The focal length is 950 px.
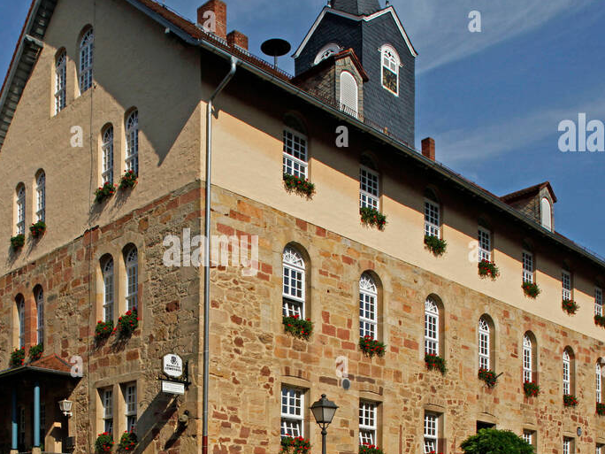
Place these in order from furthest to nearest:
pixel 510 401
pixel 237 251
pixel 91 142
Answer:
pixel 510 401 → pixel 91 142 → pixel 237 251

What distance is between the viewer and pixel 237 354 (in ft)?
66.4

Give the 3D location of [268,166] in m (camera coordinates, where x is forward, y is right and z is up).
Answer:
(22.16, -0.80, 1.39)

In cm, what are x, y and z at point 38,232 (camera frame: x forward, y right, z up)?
(2650, -749, -13)

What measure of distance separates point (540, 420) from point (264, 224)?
48.4ft

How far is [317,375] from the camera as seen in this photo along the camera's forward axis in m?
22.3

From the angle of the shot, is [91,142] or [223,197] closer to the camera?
[223,197]

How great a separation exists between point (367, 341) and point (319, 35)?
47.7 ft

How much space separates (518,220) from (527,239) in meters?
2.00

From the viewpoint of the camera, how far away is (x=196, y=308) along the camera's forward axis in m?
19.9

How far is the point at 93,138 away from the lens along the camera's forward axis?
24655 mm

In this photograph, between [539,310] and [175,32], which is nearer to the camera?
[175,32]

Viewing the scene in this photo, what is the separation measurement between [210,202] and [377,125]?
39.9 ft

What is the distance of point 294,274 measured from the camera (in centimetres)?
2256

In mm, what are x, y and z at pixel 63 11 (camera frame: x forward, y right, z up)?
(27324, -6886, 6217)

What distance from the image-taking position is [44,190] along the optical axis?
2702cm

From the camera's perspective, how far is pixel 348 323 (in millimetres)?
23753

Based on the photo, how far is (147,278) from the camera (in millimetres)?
21496

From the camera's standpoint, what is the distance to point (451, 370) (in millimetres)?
27301

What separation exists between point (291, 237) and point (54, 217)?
24.7 ft

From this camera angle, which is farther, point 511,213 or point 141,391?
point 511,213

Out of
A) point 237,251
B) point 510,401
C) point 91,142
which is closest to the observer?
point 237,251

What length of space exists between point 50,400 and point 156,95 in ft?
26.7
